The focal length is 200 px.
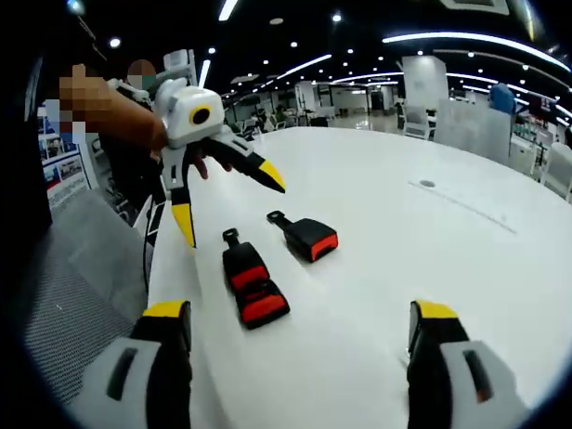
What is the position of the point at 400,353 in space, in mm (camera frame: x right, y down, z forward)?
(102, 125, 120)

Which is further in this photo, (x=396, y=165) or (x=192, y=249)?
(x=396, y=165)

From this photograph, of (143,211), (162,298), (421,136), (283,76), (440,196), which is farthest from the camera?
(283,76)

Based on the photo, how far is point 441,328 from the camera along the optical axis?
0.257ft

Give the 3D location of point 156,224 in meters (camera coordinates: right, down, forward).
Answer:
(-0.501, 0.035, 0.640)

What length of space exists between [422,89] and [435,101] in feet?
1.589

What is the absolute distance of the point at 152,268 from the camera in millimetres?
289

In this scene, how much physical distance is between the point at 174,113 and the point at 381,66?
22.339 feet

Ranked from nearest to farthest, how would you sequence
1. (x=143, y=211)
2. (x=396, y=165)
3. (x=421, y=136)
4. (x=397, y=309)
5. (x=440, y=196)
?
(x=397, y=309) → (x=440, y=196) → (x=396, y=165) → (x=143, y=211) → (x=421, y=136)

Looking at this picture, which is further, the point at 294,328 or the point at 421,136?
the point at 421,136

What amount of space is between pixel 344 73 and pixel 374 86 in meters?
1.053

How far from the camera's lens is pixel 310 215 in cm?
34.9

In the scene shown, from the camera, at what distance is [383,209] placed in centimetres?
32.5

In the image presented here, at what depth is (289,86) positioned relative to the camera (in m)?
5.654

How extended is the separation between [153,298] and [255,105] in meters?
6.749

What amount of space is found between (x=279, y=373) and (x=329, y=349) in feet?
0.168

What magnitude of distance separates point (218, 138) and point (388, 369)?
0.315m

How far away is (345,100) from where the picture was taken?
214.57 inches

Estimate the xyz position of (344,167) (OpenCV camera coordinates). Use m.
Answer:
(0.169, -0.138, 0.548)

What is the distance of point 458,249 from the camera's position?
198mm

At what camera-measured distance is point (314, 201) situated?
39.6 centimetres

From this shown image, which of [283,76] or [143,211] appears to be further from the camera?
[283,76]

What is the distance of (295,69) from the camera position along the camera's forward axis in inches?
199.07
